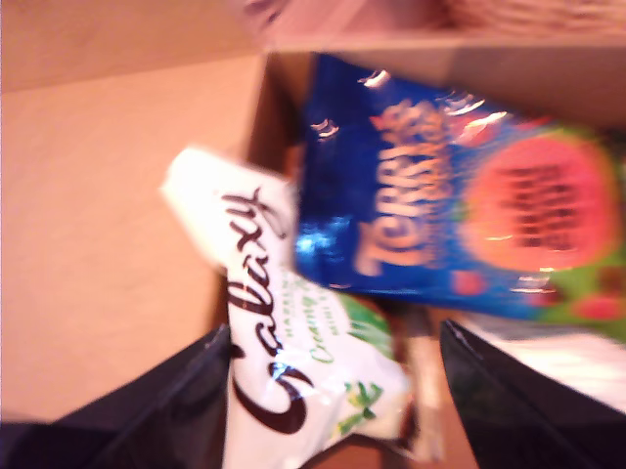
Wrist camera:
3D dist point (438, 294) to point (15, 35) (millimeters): 228
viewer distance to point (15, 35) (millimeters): 209
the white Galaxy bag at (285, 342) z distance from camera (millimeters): 145
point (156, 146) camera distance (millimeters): 193
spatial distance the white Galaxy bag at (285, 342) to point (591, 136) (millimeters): 168
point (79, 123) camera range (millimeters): 205
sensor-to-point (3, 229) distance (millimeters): 190
